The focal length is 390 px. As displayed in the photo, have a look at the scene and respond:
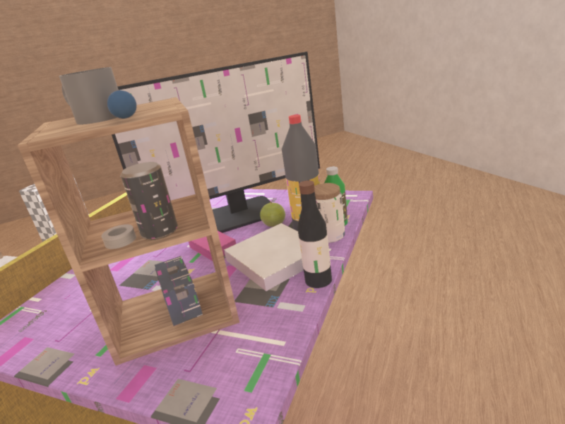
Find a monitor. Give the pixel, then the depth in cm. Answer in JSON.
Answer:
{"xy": [226, 130], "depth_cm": 112.1}

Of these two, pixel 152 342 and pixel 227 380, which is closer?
pixel 227 380

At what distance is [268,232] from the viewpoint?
3.384 feet

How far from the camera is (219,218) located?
47.87 inches

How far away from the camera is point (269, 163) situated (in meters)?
1.208

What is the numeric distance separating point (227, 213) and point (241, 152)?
201mm

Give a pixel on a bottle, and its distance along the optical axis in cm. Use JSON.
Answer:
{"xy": [299, 164], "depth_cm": 97.6}

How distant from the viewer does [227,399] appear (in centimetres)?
62.0

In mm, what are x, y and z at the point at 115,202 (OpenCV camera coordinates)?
(-515, -29, 1212)

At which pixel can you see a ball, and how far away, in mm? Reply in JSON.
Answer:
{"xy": [121, 104], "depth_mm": 593}

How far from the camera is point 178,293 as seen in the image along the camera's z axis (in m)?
0.760

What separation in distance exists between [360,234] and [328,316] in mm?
836

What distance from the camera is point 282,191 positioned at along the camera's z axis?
1.358m

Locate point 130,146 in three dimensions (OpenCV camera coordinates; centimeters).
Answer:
(-40.3, -17.3, 104.0)

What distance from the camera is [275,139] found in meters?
1.188

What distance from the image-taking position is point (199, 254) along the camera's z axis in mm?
1048

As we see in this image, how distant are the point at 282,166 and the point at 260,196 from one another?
0.495 feet

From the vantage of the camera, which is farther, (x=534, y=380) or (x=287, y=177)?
(x=534, y=380)

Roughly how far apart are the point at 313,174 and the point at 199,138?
345mm

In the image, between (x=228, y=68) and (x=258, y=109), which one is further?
(x=258, y=109)
